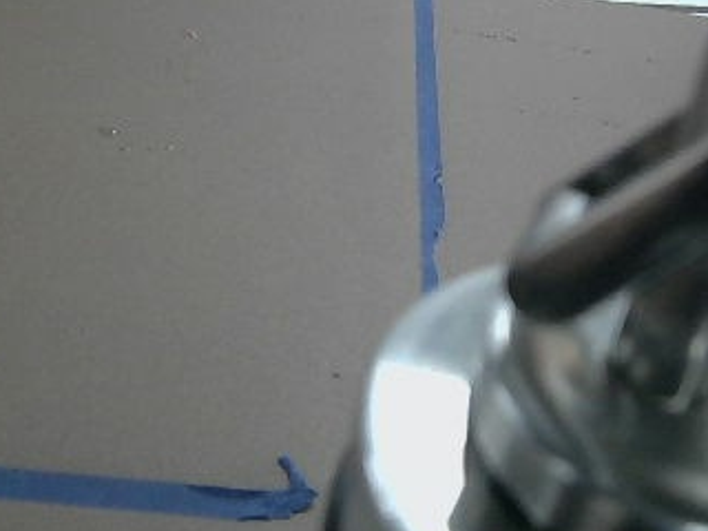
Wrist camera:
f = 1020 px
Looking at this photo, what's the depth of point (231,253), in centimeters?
36.6
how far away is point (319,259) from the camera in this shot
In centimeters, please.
36.9
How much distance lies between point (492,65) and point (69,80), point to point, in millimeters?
206
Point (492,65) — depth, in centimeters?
51.5
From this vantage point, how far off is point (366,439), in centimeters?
8.8
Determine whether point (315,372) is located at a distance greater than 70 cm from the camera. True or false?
false
